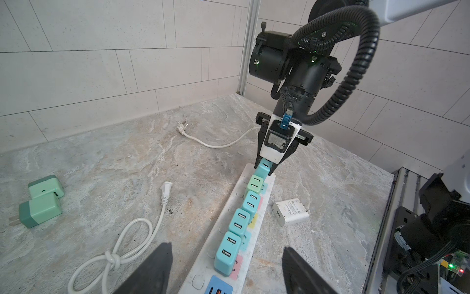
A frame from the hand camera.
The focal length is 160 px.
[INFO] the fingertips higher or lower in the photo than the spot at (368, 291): higher
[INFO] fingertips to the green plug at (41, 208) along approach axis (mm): 152
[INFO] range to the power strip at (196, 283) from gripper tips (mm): 207
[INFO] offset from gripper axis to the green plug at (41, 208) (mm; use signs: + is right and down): -324, 119
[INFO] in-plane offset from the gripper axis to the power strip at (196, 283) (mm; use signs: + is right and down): -48, 187
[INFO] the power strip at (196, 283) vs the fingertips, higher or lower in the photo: lower
